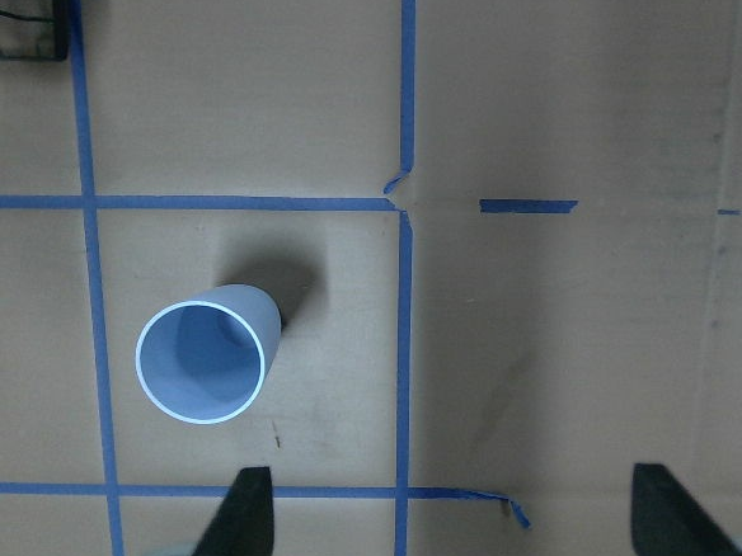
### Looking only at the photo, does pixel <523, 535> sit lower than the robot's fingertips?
Yes.

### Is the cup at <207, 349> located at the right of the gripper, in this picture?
No.

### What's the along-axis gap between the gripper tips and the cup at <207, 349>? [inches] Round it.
Roughly 11 in.

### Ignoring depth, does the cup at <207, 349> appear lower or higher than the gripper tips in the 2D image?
Higher.

